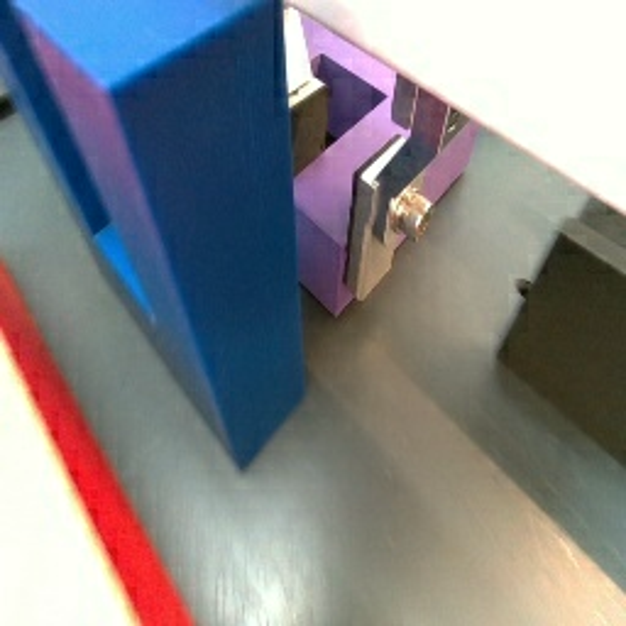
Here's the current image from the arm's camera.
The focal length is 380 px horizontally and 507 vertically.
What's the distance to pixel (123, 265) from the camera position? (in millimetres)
122 millimetres
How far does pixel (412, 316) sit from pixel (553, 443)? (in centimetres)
5.8 centimetres
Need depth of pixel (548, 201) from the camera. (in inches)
7.2 inches
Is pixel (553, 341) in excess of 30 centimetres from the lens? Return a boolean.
false
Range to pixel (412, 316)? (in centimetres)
15.4 centimetres
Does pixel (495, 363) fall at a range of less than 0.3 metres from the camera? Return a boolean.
true
